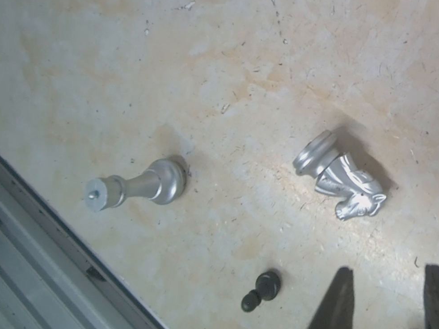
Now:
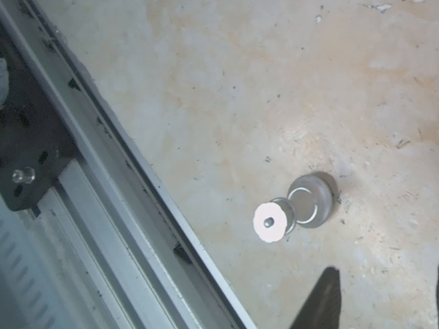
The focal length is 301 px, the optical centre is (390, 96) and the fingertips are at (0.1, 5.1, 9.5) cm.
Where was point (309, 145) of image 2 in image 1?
[159, 136]
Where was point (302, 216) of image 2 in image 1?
[148, 192]
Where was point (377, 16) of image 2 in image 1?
[187, 13]
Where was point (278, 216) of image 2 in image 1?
[101, 187]
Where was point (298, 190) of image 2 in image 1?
[144, 172]
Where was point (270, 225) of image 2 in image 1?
[95, 196]
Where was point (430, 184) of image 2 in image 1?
[251, 133]
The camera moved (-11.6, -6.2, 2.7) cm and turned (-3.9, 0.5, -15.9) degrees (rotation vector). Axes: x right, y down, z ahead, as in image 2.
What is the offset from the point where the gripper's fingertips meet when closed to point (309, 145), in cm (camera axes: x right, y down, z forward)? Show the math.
In image 1: (159, 136)
Lens distortion: small
Corrected for the turn = (159, 136) rotated by (3.9, -0.5, 15.9) degrees = (155, 50)
Parallax in x = 155 - 309 = -154 px
Pixels from centre = 155 - 390 = -235 px
Depth = (focal length * move right - pixels from centre * move ahead) / parallax = (301 * (-11.6) - (-235) * 2.7) / (-154) = (-3491.6 - (-634.5)) / (-154) = -2857.1 / (-154) = 18.6 cm
Right of the camera: about -5.0 cm
Down from the camera: about 2.8 cm
From the fingertips = (right, down, depth) - fingertips = (-5.0, 2.8, 18.6) - (0.1, 5.1, 9.5) = (-5.1, -2.3, 9.1) cm
Between the fingers? no
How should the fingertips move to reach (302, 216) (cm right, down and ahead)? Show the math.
In image 1: (148, 192)
Lens distortion: small
Corrected for the turn = (148, 192) rotated by (3.9, -0.5, 15.9) degrees = (132, 101)
Parallax in x = 132 - 302 = -170 px
Pixels from centre = 132 - 390 = -258 px
Depth = (focal length * move right - pixels from centre * move ahead) / parallax = (301 * (-11.6) - (-258) * 2.7) / (-170) = (-3491.6 - (-696.6)) / (-170) = -2795 / (-170) = 16.4 cm
Right of the camera: about -4.8 cm
Down from the camera: about 6.1 cm
From the fingertips = (right, down, depth) - fingertips = (-4.8, 6.1, 16.4) - (0.1, 5.1, 9.5) = (-4.9, 1.0, 6.9) cm
Between the fingers? no
